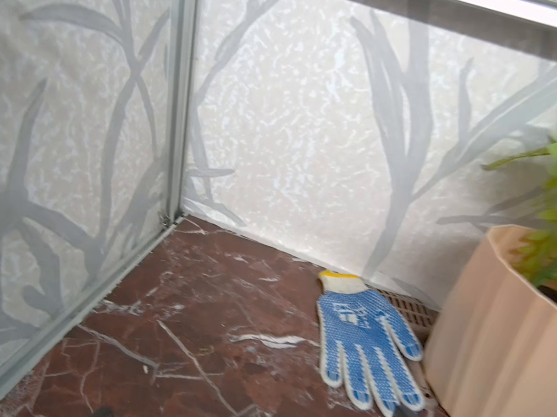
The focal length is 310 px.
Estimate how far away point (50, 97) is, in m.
0.31
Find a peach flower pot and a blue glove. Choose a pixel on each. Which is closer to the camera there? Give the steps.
Peach flower pot: at (528, 363), depth: about 27.9 cm
Blue glove: at (366, 348), depth: about 41.6 cm
Depths: 27.9 < 41.6
Answer: peach flower pot
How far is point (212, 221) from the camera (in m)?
0.61
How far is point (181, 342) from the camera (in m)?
0.37
